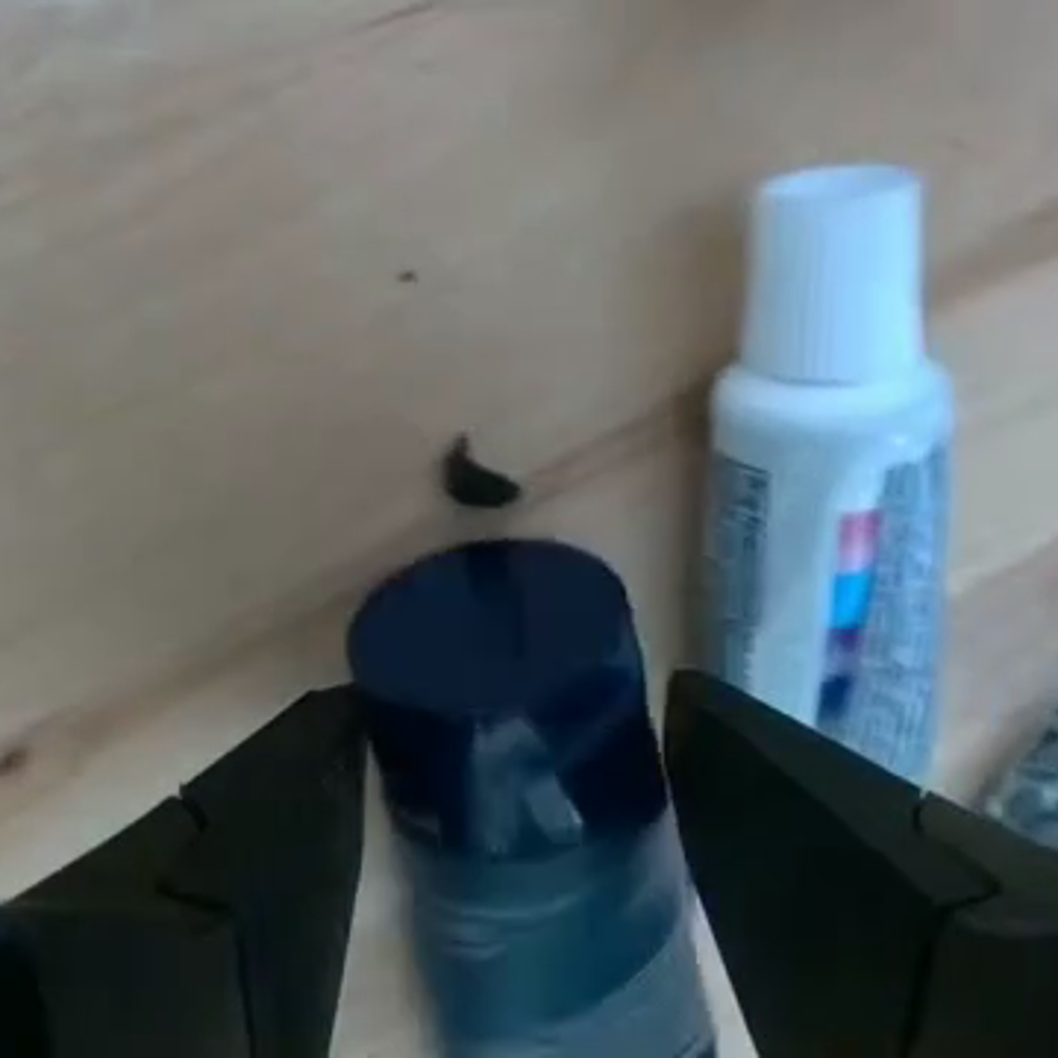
**Question:** To push the thin white tube toward the round dark cap at (498, 653), which side of the thin white tube does my hand go on, right or left, from the camera's view?
**Answer:** right

**Question:** Suppose the image is mirrored so that its left and right trade places. Is the thin white tube then on the left or right side?
**Answer:** left

